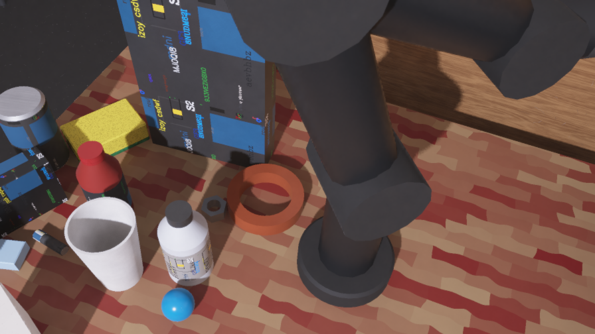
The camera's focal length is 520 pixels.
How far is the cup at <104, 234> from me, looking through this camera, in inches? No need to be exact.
26 inches or so.
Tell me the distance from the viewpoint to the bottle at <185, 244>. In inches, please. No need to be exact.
Looks like 24 inches.
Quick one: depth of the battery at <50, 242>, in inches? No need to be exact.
Roughly 27 inches.
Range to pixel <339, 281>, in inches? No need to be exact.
Its depth is about 25 inches.
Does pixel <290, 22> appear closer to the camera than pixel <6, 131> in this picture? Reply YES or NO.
YES
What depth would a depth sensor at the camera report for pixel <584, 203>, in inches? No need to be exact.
Around 31 inches.
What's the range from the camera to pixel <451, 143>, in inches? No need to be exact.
It's 34 inches away.
